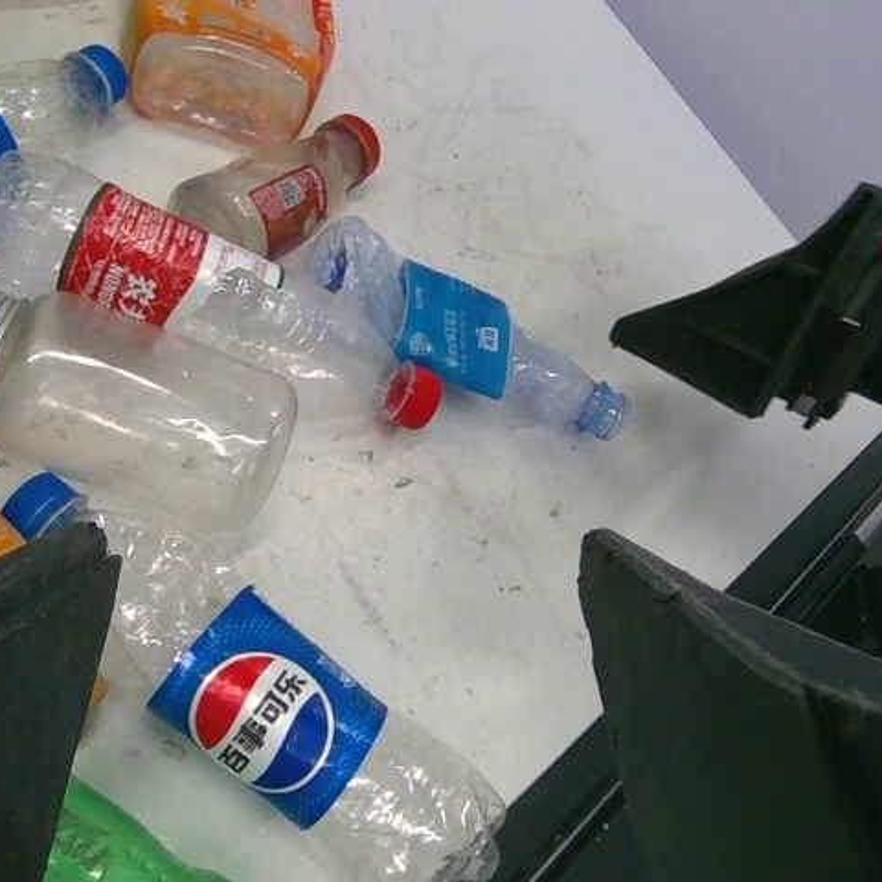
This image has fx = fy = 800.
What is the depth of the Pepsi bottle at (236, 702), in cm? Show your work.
Physical size: about 5.5 cm
Opposite edges: (199, 747), (296, 632)
Size in pixels = sqrt((296 - 199)^2 + (747 - 632)^2) = 150 px
Distance = focal length * physical size / size in pixels = 800 * 5.5 / 150 = 29.3 cm
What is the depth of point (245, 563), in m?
0.366
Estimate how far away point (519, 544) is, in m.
0.436
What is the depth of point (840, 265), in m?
0.308
